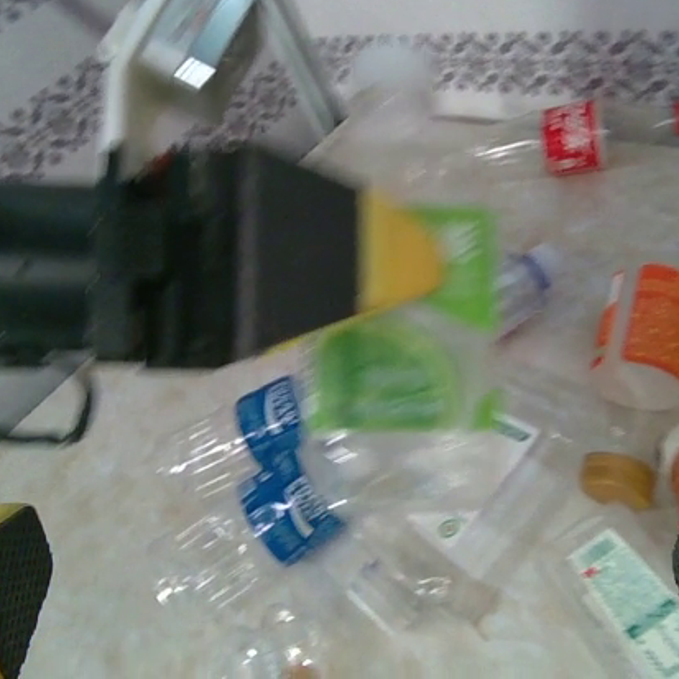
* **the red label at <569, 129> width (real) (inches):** 1.7
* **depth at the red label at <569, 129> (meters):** 0.566
